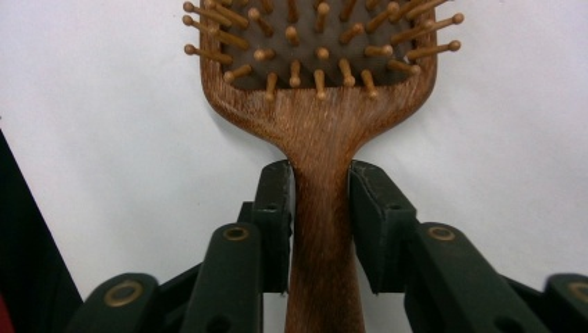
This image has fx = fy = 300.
camera to pixel (x=157, y=160) longer than camera to pixel (x=323, y=274)? Write 1 for yes and 0 for no. Answer: 1
Give me the range from the camera to pixel (x=549, y=140). Answer in mm. Just the number. Answer: 114
Estimate how far from the lens pixel (x=529, y=122) is. Answer in mm. Just the number. Answer: 115
